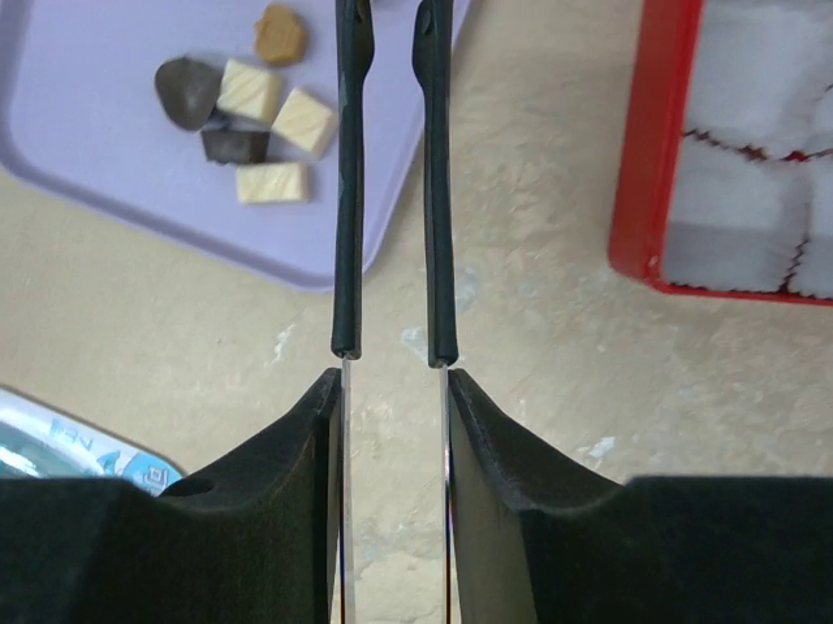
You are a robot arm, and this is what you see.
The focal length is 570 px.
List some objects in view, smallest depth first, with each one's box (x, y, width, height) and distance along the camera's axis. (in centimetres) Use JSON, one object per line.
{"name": "black block", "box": [200, 129, 69, 36], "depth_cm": 27.1}
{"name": "white block", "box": [216, 60, 68, 65], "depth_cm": 27.2}
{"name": "white block", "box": [272, 88, 65, 69], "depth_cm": 27.4}
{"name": "white block", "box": [236, 162, 74, 42], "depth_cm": 28.0}
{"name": "white block", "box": [661, 138, 147, 154], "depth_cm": 28.1}

